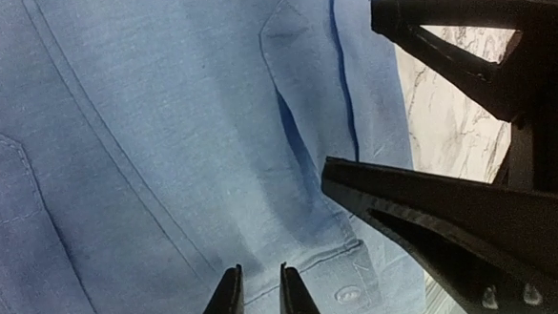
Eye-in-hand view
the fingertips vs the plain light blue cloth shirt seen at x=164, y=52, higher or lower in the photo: lower
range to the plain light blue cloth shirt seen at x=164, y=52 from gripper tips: 8cm
